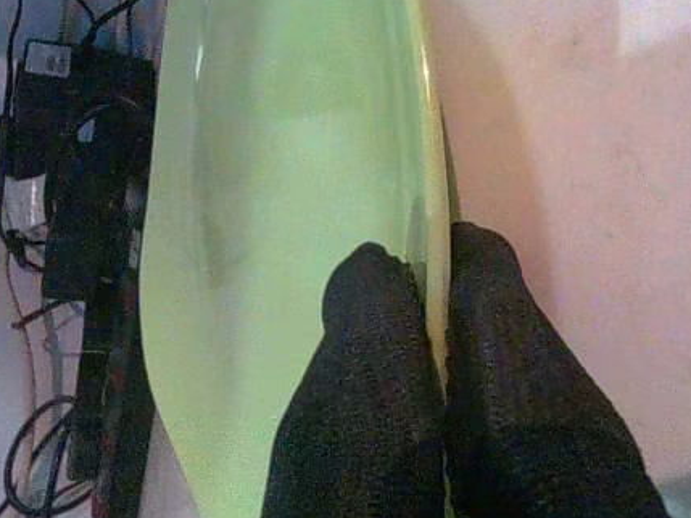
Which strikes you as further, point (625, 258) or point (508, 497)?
point (625, 258)

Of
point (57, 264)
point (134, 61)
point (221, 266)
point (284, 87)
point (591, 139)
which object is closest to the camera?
point (591, 139)

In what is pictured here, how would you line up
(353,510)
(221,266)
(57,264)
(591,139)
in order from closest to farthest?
1. (353,510)
2. (591,139)
3. (221,266)
4. (57,264)

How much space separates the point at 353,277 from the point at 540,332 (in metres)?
0.024

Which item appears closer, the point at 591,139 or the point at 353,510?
the point at 353,510

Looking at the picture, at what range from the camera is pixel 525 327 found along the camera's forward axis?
70 mm

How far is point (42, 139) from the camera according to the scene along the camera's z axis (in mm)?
529

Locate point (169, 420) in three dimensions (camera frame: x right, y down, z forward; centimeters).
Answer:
(-5.8, 5.3, 21.8)

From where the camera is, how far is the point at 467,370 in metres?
0.070

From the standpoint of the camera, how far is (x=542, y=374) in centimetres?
6.6

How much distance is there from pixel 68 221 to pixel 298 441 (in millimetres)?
371

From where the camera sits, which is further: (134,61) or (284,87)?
(134,61)

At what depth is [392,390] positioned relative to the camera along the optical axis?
0.219 feet

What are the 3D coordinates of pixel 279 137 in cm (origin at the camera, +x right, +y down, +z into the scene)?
(-1.8, -3.2, 17.3)

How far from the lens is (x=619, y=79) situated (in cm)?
10.3

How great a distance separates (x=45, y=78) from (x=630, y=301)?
1.752 feet

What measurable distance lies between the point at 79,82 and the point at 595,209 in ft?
1.686

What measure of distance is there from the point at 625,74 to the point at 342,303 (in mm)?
62

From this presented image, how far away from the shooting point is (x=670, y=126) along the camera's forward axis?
0.317ft

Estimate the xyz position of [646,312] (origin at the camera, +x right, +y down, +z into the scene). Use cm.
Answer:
(4.7, 0.9, 10.0)

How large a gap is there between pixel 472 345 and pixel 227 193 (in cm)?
15.1

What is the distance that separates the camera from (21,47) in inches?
22.63

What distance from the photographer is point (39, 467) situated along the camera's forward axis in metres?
0.559
